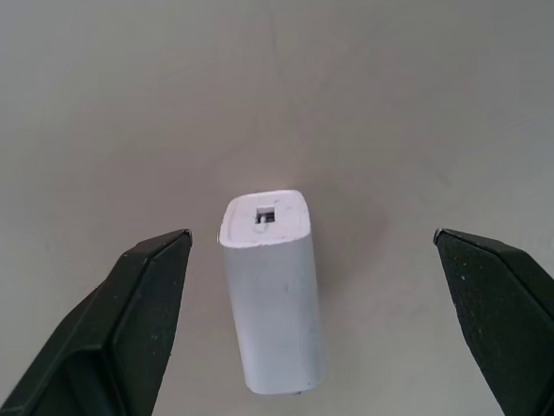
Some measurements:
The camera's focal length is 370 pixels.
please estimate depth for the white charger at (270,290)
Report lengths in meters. ~0.100 m
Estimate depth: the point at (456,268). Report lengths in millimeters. ~94 mm
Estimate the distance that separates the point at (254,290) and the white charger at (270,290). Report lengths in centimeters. ~0.4 cm
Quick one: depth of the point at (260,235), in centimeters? ~10.0 cm
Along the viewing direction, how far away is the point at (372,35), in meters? ~0.106 m
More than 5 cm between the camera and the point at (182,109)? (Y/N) Y
